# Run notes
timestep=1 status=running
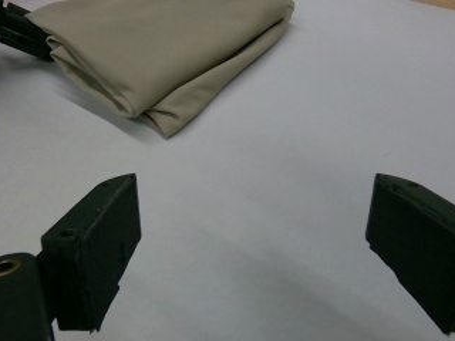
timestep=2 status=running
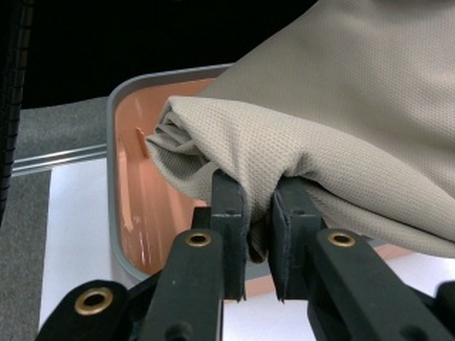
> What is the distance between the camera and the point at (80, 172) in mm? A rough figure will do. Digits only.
315
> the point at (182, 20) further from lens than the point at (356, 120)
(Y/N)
Y.
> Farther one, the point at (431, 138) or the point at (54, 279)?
point at (54, 279)
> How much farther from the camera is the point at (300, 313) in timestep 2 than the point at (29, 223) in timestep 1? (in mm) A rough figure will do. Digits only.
82
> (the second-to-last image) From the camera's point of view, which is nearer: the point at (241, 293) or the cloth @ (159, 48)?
point at (241, 293)
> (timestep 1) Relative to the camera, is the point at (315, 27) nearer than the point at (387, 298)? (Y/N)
N.
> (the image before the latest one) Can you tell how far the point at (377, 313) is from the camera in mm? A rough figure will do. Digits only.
126
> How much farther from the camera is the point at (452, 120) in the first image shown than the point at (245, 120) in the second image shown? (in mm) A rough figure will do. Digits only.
101
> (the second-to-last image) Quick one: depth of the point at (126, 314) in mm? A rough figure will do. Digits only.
126
